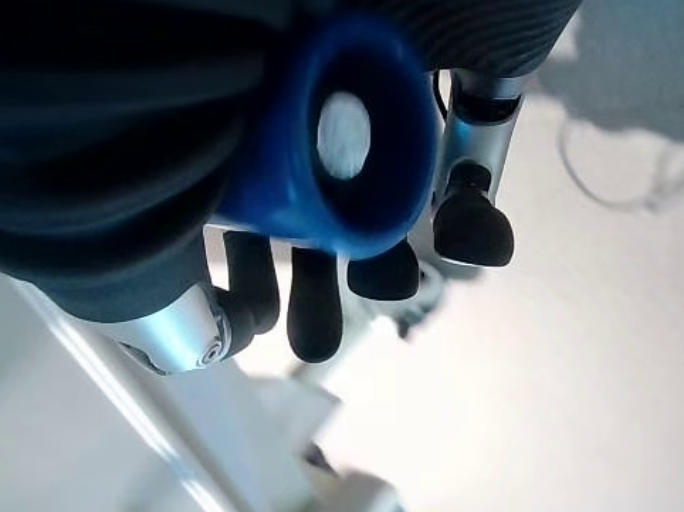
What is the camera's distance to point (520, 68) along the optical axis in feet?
0.351

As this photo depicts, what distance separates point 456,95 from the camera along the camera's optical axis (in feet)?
0.445

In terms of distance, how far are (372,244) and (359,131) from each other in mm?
21

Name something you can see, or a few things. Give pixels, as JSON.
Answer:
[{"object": "blue handle", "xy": [352, 132]}]

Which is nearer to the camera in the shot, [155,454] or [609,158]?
[155,454]

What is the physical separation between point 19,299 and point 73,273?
5.01 inches

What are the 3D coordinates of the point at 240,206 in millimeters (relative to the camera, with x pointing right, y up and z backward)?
(-17, 8, -76)

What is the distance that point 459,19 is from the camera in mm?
86

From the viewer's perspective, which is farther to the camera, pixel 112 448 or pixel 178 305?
pixel 112 448

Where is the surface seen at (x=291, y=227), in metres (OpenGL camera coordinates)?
(-0.008, 0.005, -0.076)

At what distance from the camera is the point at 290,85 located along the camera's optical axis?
2.59 inches

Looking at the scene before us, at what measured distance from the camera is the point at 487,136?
140 millimetres

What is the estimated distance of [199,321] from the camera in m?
0.093

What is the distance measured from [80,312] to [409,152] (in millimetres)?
65

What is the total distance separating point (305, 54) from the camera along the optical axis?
0.219ft

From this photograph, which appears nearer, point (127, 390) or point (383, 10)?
point (383, 10)

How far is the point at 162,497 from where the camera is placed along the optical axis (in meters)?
0.204

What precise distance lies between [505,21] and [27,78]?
0.078 metres
